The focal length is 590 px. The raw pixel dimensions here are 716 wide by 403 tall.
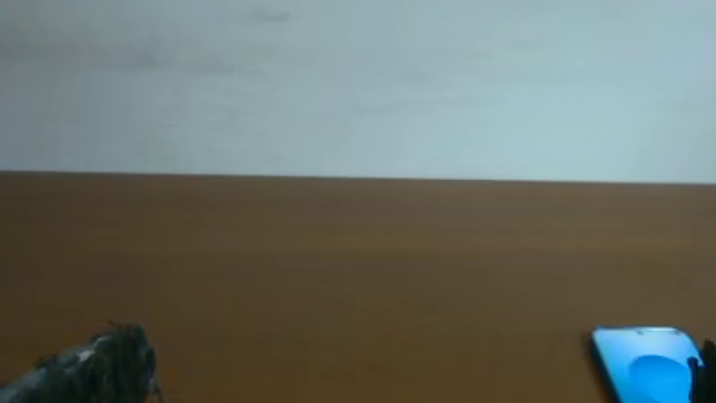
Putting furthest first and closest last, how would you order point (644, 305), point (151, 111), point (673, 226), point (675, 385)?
point (151, 111) > point (673, 226) > point (644, 305) > point (675, 385)

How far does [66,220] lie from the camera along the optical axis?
0.558m

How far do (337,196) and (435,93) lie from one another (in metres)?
0.148

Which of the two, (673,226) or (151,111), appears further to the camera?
(151,111)

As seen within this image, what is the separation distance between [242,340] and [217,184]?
0.245 metres

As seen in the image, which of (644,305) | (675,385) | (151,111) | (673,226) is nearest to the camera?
(675,385)

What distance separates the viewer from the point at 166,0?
0.568m

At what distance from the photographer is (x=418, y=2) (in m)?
0.566

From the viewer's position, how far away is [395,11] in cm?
57.1

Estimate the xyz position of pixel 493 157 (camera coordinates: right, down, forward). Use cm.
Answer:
(15.2, -5.0, 64.5)

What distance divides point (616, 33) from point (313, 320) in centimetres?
42.1

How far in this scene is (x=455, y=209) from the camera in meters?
0.593

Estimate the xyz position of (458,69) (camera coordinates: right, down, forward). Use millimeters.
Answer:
(105, -137, 598)

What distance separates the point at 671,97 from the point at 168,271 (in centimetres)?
53.7

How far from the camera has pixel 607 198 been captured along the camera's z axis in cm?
62.1

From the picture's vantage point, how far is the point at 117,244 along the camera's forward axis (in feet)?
1.728

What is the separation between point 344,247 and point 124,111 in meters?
0.273

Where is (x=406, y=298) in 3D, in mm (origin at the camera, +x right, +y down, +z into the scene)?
(39, 75, 463)

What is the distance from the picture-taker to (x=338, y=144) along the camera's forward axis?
637 millimetres

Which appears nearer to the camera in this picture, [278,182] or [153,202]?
[153,202]

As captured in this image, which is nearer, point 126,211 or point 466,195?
point 126,211

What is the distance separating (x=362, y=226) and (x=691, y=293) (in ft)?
0.967

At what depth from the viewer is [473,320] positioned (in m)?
0.441
